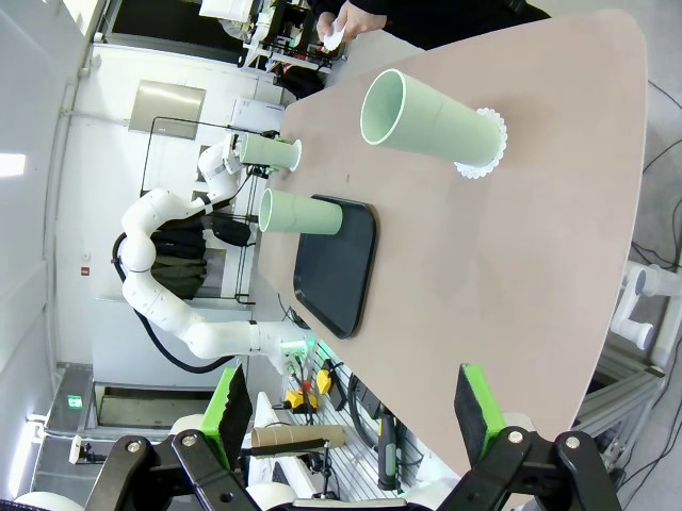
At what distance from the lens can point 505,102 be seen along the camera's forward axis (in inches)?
16.96

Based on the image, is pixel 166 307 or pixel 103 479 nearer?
pixel 103 479

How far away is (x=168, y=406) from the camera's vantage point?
525.3 centimetres

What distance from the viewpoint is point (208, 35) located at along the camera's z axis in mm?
3818

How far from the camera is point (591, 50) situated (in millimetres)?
313

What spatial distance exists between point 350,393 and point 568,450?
942 millimetres

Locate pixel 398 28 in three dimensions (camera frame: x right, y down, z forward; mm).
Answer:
(118, -538, 755)

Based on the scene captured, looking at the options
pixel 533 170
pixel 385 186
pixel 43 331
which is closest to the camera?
pixel 533 170

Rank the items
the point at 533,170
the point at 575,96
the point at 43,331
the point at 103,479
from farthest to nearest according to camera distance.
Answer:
the point at 43,331
the point at 533,170
the point at 575,96
the point at 103,479

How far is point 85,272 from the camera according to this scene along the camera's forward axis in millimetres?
3872

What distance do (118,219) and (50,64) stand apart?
198.1cm

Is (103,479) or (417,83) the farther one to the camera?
(417,83)

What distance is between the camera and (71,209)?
3.64 meters

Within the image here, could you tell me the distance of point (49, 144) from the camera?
300.8 centimetres

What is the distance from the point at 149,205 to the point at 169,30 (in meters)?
3.90

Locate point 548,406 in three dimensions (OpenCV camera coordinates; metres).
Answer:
(0.214, 0.148, 0.352)

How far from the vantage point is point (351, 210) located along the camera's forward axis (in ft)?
2.50

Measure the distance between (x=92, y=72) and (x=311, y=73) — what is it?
2619 millimetres

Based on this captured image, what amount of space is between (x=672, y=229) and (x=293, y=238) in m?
1.10

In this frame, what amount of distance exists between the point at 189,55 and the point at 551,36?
4.55 metres

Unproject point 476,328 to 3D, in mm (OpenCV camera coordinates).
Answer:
(163, 77, 458)

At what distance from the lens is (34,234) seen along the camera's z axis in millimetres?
3055

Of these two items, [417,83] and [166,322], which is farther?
[166,322]
